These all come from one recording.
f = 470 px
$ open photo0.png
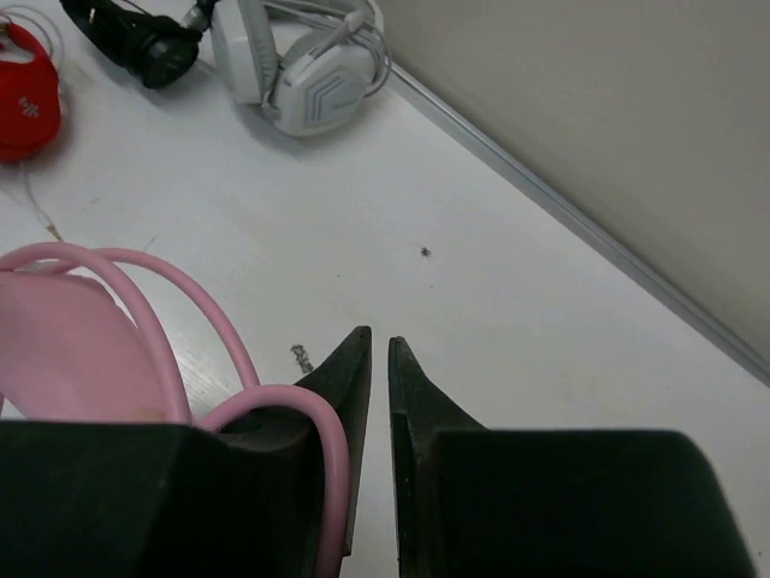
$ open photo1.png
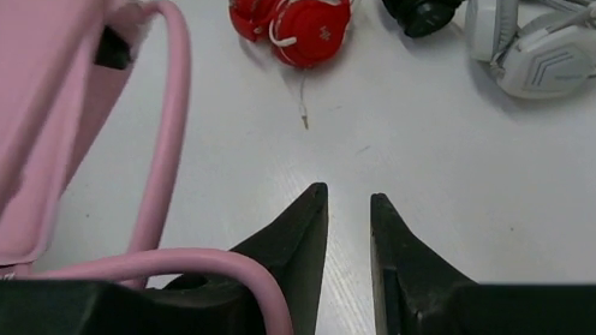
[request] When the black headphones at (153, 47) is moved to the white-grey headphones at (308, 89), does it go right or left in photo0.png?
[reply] right
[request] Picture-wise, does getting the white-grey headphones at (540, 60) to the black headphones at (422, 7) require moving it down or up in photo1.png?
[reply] up
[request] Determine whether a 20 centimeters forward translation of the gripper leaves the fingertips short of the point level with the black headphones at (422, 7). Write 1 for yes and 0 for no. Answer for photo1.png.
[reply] 1
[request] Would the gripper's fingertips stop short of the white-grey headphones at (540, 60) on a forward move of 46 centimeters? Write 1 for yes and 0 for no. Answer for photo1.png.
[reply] 0
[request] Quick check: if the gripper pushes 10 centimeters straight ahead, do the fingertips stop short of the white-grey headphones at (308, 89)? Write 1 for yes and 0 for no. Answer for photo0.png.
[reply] 1
